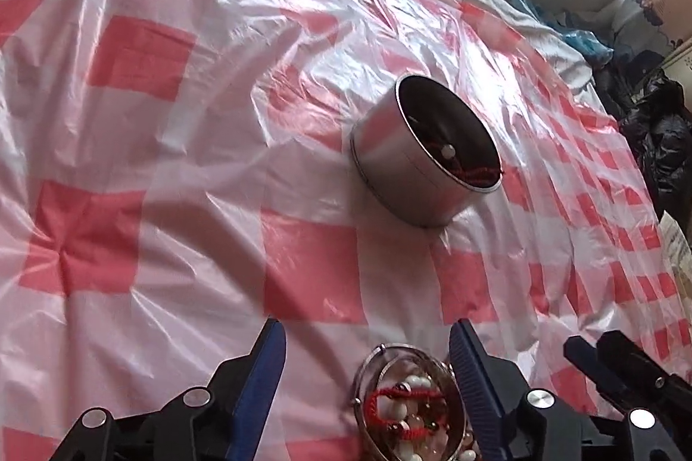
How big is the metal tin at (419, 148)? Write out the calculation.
Real span ≈ 8.5 cm
Edge pixels: (379, 102), (469, 205)
Apparent span = √((469 − 379)² + (205 − 102)²) = 137 px
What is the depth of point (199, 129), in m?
0.169
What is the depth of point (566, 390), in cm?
24.8
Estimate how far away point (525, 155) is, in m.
0.403
